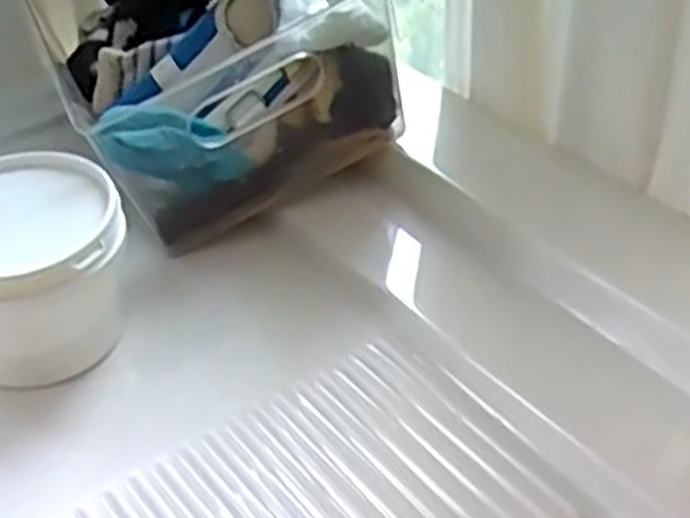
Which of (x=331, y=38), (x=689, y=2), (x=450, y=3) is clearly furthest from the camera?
(x=450, y=3)

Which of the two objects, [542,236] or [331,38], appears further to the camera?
[542,236]

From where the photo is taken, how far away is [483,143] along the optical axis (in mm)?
814

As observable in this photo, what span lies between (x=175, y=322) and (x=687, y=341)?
44.9 cm

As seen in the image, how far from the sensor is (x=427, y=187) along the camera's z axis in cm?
75.8

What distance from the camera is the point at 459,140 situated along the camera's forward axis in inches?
32.88

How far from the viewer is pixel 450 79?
797mm

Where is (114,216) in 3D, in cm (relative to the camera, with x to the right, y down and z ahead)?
(-14.1, -2.6, 57.5)

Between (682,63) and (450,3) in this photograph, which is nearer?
(682,63)

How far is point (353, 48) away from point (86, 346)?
0.274 metres

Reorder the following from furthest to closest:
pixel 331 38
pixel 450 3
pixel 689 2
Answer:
pixel 450 3, pixel 331 38, pixel 689 2

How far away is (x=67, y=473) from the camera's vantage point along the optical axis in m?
0.771

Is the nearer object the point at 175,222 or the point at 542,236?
the point at 175,222

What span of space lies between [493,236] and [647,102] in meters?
0.189

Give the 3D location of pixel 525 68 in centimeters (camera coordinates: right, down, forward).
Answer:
(13.8, -14.6, 72.8)

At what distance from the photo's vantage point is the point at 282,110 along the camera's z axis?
2.203 ft

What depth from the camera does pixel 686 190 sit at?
2.171 ft

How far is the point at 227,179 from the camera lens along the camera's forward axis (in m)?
0.687

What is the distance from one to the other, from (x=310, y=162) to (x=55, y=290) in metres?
0.230

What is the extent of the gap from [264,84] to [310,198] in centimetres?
11.0

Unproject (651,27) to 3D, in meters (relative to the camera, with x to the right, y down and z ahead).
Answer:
(0.200, -0.151, 0.620)

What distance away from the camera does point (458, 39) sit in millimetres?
764

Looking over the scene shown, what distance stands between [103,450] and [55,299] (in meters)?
0.256
